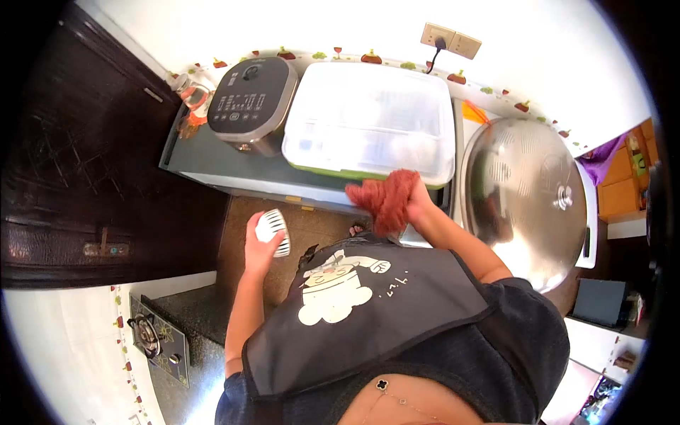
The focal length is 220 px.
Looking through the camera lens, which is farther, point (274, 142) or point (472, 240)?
point (274, 142)

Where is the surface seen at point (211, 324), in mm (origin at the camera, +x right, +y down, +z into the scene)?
(-630, 559, 926)

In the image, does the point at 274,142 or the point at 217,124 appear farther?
the point at 274,142

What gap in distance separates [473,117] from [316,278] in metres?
0.784

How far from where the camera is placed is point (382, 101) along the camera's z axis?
65.1 cm

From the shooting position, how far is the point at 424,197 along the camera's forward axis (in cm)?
41.8

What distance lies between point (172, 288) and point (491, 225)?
176.9 centimetres

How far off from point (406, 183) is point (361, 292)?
0.864ft

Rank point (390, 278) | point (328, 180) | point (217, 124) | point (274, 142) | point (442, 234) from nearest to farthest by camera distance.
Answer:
point (390, 278) < point (442, 234) < point (217, 124) < point (274, 142) < point (328, 180)

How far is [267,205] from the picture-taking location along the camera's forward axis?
5.283 ft

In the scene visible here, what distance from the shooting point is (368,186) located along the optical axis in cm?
48.8

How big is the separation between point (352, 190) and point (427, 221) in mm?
190

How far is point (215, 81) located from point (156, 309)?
1134 mm

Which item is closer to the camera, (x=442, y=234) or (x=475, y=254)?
(x=475, y=254)

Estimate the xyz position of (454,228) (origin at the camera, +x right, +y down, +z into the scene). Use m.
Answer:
(0.246, 0.019, 0.386)

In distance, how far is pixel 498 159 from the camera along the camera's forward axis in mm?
481

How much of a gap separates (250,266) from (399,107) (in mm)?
679

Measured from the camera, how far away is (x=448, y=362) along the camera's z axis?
13.7cm

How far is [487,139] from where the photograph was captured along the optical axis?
564 millimetres

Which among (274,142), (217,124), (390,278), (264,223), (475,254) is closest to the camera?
(390,278)

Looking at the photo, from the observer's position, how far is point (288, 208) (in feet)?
5.291

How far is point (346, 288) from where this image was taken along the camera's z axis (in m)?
0.248

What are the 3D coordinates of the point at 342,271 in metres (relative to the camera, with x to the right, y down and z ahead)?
(0.014, 0.069, 0.281)
